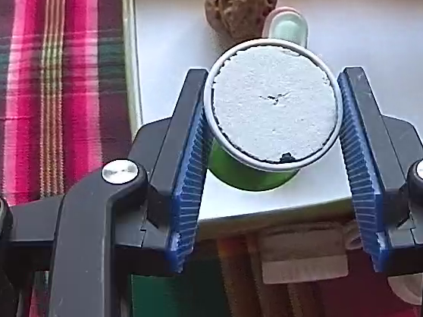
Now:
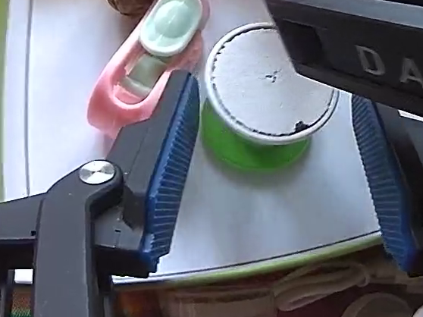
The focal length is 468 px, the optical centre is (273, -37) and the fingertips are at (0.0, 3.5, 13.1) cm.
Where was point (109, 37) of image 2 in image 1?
[208, 48]
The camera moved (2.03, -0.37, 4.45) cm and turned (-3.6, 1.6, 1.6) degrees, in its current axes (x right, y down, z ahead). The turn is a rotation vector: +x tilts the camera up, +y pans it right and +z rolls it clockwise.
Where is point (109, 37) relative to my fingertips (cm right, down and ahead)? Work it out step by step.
In image 1: (208, 48)
Lens distortion: too large to triangulate
Estimated depth ≈ 14.6 cm
Right of the camera ≈ -5.4 cm
Down from the camera ≈ 2.4 cm
From the fingertips = (right, down, depth) - fingertips = (-5.4, 2.4, 14.6) - (0.0, 3.5, 13.1) = (-5.4, -1.1, 1.5) cm
Would the fingertips close on that exact spot? no
